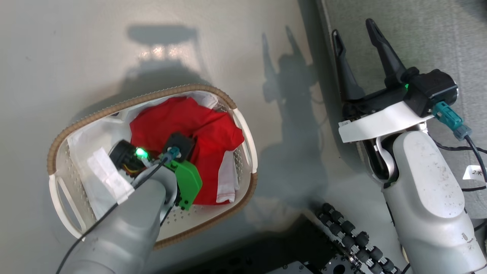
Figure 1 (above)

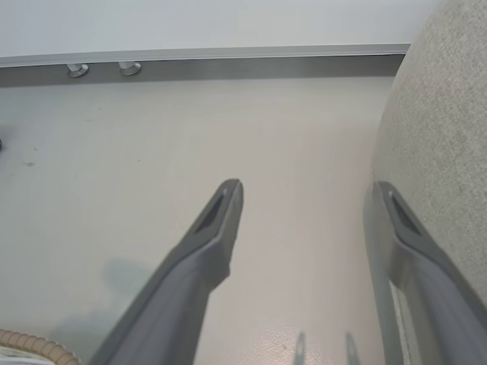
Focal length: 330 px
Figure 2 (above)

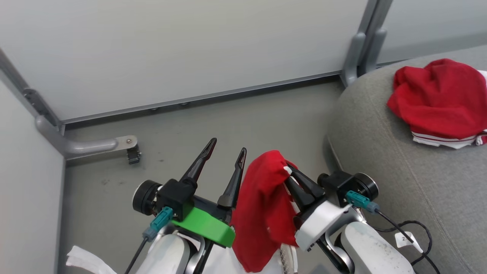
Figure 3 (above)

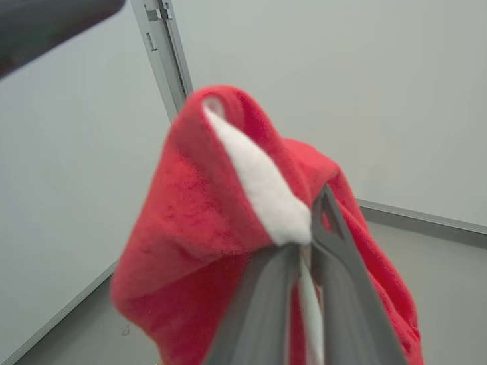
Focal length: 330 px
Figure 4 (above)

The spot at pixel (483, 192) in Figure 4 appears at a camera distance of 545 mm.
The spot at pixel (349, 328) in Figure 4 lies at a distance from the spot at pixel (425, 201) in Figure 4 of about 661 mm.
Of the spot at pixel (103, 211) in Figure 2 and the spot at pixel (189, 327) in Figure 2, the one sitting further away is the spot at pixel (103, 211) in Figure 2.
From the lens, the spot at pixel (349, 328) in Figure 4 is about 60 mm away.
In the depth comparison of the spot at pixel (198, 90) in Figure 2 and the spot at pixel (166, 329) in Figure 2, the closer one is the spot at pixel (166, 329) in Figure 2.
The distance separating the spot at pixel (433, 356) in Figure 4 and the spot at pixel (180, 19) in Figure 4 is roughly 794 mm.
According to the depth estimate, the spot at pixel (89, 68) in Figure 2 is 668 mm from the camera.
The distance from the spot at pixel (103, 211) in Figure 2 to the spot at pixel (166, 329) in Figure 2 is 450 mm.
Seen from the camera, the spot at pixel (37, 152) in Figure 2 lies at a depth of 563 mm.
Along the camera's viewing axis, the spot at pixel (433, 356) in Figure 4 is 498 mm out.
